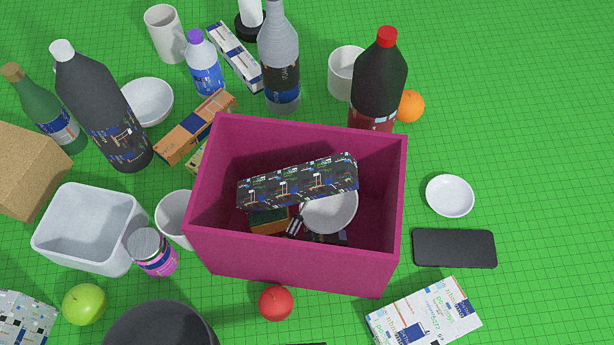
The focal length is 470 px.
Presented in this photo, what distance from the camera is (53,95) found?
0.85 m

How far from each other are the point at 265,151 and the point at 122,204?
0.976ft

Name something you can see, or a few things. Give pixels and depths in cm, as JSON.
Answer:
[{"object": "bottle", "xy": [203, 64], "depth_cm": 92.3}, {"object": "bowl", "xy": [449, 196], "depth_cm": 89.8}, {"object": "phone", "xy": [453, 248], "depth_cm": 84.4}, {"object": "bin", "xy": [89, 229], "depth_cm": 87.6}]

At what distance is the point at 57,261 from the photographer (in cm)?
81.9

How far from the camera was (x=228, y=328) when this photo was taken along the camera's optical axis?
2.596ft

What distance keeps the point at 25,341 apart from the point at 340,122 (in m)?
0.68

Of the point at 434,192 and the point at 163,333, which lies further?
the point at 434,192

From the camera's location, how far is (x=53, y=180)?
907 mm

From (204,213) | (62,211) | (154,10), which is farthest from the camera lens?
(154,10)

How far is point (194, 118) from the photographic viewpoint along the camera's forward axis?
956mm

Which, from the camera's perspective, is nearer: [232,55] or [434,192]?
[434,192]

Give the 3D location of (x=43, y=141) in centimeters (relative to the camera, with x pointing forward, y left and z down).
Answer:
(86.0, 48.5, -5.7)

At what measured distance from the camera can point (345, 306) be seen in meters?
0.81

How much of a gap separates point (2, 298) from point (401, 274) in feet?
2.08

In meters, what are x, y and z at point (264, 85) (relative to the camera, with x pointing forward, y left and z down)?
(0.946, 0.087, -0.175)

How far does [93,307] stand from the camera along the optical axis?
759 millimetres

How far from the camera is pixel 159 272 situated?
0.80 m

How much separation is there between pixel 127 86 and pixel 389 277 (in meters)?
0.67
